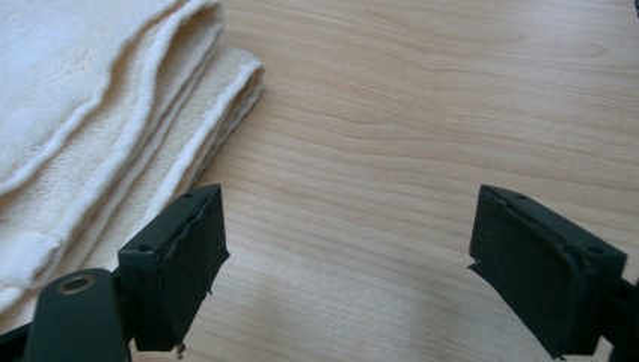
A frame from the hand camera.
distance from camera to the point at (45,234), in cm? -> The point at (45,234) sits about 10.2 centimetres away.
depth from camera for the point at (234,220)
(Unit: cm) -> 13.7 centimetres from the camera.
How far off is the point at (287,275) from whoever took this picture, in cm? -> The depth is 12.4 centimetres.
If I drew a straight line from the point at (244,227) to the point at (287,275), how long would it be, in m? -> They're about 0.027 metres apart.
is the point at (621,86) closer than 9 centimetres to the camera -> no
